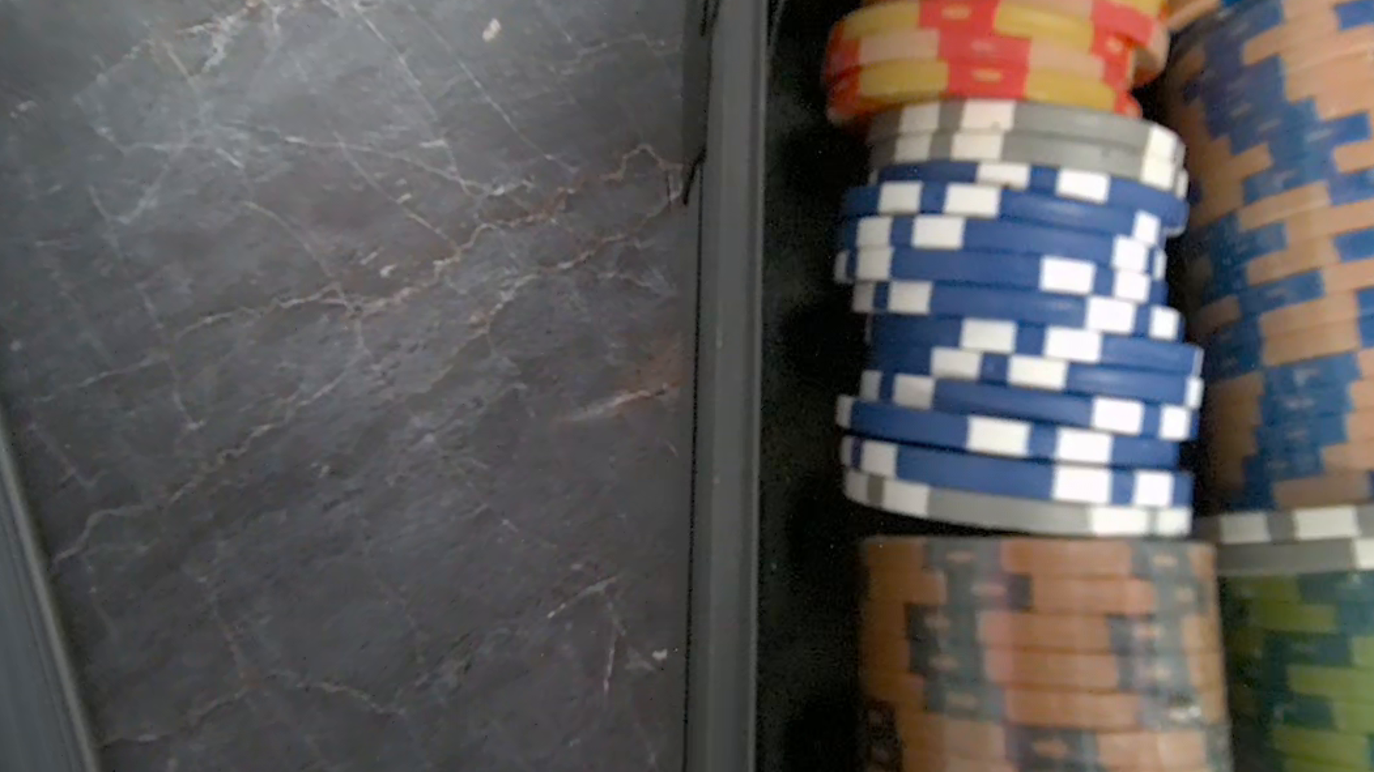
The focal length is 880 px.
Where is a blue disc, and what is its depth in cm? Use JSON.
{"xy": [1016, 478], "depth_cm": 8.9}
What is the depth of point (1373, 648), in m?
0.09
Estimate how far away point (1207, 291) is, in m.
0.11
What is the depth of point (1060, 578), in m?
0.09
